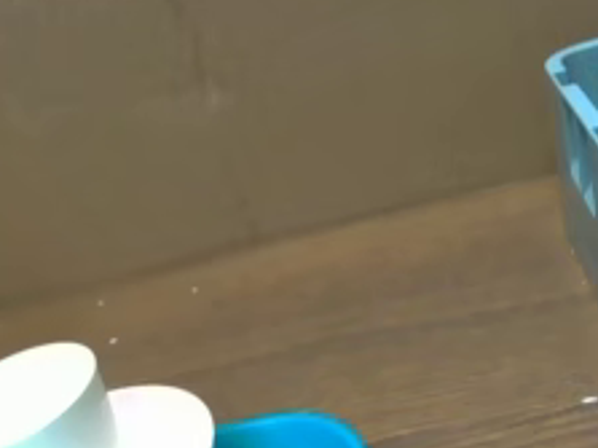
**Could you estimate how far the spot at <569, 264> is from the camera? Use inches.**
around 19.7 in

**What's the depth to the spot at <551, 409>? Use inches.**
around 15.4 in

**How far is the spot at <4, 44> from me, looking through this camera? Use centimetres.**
around 60.1 cm

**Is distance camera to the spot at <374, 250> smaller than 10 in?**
no

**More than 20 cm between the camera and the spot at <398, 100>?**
yes

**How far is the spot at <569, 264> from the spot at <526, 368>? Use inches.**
around 3.9 in

